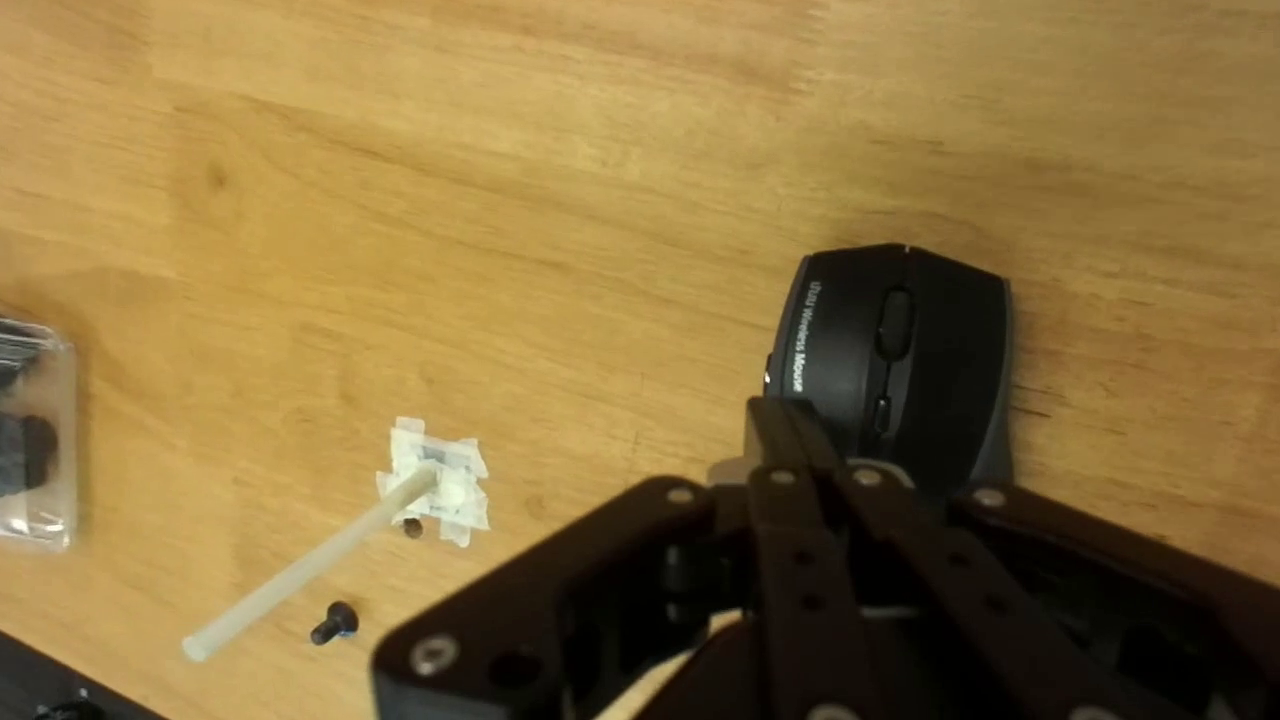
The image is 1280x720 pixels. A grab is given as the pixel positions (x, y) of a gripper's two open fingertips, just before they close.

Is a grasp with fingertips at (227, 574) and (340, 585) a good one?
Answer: Yes

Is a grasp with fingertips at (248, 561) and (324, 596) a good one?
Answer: Yes

